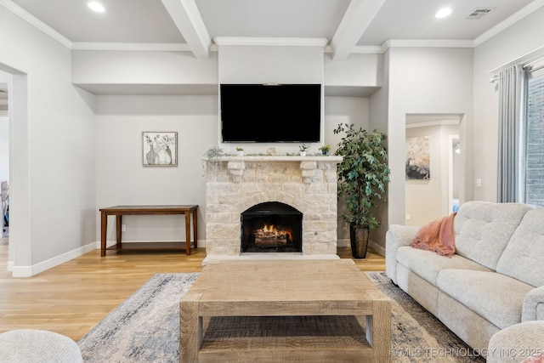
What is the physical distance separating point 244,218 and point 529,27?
3973mm

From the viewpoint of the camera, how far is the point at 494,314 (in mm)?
1610

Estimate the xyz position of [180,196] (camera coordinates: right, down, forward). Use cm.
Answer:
(-147, 25, 471)

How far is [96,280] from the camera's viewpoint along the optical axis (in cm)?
328

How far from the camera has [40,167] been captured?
3.60m

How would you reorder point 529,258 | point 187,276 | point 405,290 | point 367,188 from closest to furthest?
point 529,258 < point 405,290 < point 187,276 < point 367,188

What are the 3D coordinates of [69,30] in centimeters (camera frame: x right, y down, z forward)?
(-260, -194, 374)

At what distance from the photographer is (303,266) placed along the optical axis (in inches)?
92.1

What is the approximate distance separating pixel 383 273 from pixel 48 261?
13.6ft

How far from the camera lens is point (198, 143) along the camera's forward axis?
4.71 metres

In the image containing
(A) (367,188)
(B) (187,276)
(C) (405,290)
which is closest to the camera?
(C) (405,290)

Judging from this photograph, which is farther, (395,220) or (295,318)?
(395,220)

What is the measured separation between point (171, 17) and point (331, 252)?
136 inches

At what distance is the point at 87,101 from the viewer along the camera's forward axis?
4496 mm

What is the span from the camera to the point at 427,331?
2.13 metres

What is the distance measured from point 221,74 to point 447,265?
3410mm

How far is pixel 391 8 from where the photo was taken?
129 inches

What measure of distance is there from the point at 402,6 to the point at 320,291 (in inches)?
125

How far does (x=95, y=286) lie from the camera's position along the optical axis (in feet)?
10.1

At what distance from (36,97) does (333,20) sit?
3.72 m

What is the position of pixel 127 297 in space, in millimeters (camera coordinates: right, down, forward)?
(-1385, 1111, 2811)

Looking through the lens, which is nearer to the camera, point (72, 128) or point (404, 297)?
point (404, 297)

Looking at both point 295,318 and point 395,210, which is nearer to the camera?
point 295,318
